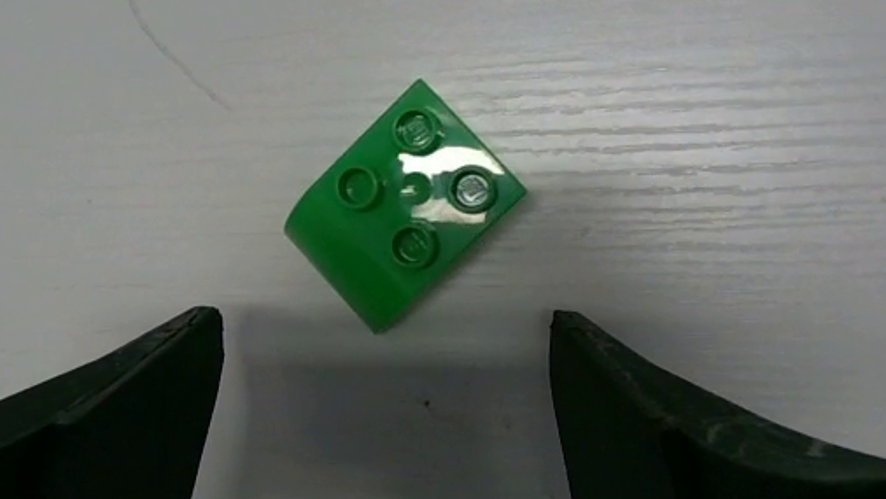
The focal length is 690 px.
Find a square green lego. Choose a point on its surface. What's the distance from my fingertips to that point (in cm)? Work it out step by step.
Where the fingertips would meet: at (382, 325), depth ≈ 14.9 cm
Square green lego: at (414, 193), depth ≈ 14.5 cm
Forward = object depth − fingertip depth = 14.5 − 14.9 = -0.4 cm
Right of the fingertips ≈ 0.7 cm
Down from the fingertips ≈ -2.8 cm
Distance = √(forward² + right² + down²) = √((-0.4)² + 0.7² + (-2.8)²) = 2.9 cm
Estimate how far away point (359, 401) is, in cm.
16.2
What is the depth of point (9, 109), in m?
0.179
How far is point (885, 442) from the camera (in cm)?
14.0
